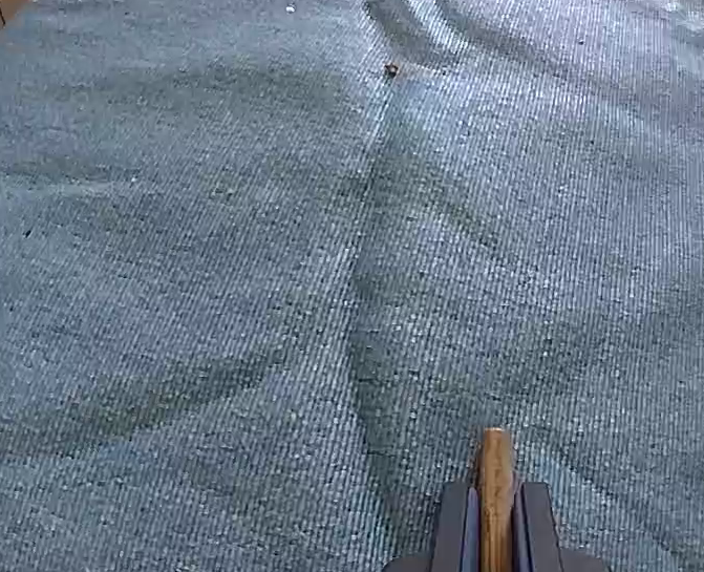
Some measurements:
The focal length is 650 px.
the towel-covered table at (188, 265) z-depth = 148mm
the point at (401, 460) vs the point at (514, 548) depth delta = 30mm
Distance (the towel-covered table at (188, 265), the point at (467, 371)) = 69mm
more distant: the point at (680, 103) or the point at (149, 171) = the point at (680, 103)
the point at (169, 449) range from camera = 127mm
